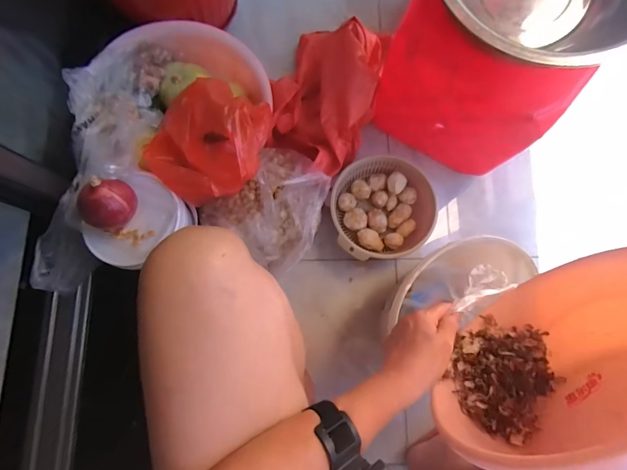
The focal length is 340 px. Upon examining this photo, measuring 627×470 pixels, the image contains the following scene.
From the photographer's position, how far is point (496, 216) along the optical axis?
0.787m

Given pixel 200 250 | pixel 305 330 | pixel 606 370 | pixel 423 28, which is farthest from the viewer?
pixel 305 330

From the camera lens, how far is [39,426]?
63.8cm

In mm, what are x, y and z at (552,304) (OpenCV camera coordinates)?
(354, 103, 505)

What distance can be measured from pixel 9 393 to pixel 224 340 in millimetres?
629

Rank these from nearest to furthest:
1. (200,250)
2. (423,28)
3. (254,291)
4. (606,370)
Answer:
(200,250) → (254,291) → (606,370) → (423,28)

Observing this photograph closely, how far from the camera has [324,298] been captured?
2.374 ft

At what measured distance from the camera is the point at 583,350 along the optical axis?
1.553 ft

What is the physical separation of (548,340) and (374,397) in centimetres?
31.9

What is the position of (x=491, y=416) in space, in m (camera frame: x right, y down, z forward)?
(0.221, 0.225, 0.423)

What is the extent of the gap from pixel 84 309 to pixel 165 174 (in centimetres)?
35.6

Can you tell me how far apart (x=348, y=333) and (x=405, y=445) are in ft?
0.780

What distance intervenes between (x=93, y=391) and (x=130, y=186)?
0.441 metres

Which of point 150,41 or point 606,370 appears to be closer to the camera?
point 606,370

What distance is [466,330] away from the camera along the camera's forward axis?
524 millimetres

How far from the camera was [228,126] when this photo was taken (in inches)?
20.00

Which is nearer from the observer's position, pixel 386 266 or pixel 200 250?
pixel 200 250

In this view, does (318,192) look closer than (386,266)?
Yes

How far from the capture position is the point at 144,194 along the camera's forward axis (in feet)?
1.866

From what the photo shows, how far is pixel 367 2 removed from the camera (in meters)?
0.884

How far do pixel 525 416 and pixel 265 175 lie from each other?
0.502 meters

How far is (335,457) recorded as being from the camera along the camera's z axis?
0.303m

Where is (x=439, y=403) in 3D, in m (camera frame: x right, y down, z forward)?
(0.155, 0.208, 0.419)
